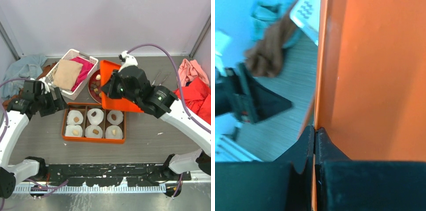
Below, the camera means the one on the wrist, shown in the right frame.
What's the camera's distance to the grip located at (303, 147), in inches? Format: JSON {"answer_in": 3.9}
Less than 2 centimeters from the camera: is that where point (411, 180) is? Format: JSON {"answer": false}
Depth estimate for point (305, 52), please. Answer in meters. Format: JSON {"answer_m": 0.600}
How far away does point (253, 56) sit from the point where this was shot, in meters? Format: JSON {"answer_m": 0.637}
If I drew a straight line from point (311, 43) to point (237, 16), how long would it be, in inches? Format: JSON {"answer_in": 11.8}
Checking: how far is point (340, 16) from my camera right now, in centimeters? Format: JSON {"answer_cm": 13.6}
